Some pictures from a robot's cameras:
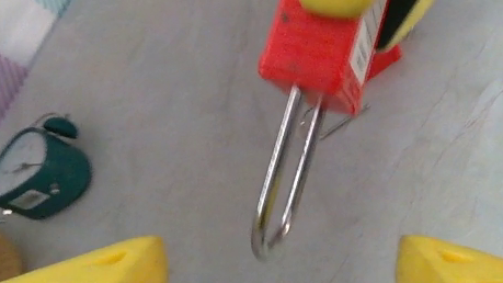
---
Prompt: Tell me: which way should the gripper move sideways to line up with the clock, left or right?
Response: left

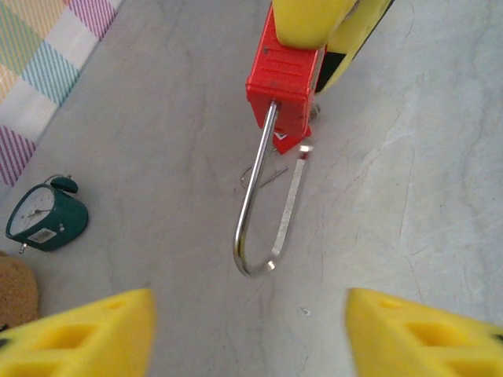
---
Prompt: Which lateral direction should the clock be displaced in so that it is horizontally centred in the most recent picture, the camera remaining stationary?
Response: right

